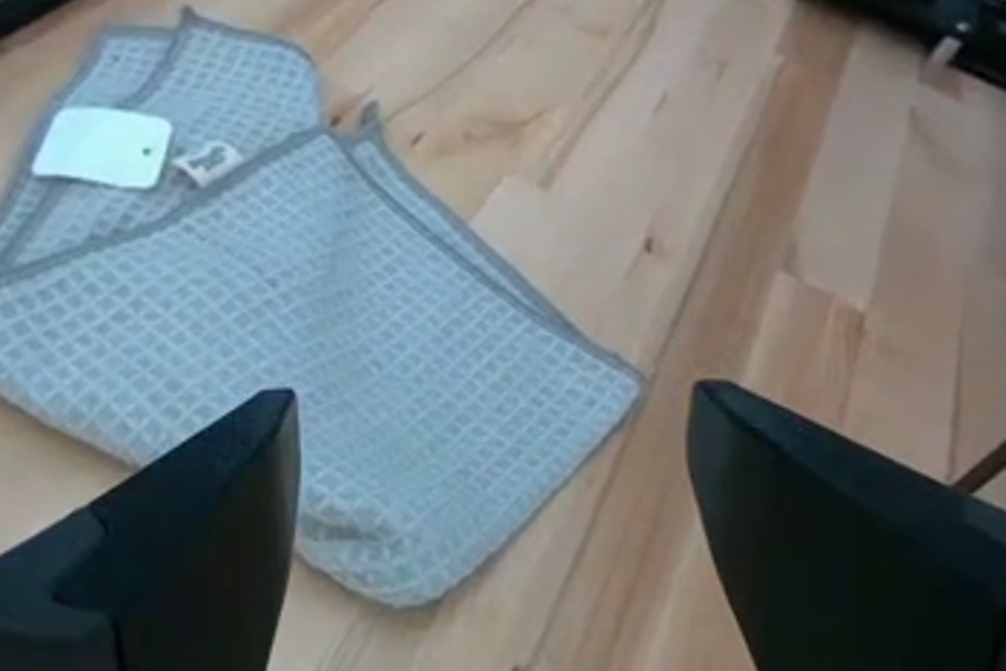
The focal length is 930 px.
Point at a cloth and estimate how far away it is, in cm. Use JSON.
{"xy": [139, 302], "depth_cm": 31.3}
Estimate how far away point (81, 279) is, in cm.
31.6
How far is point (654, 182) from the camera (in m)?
0.463
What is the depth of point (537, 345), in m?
0.365
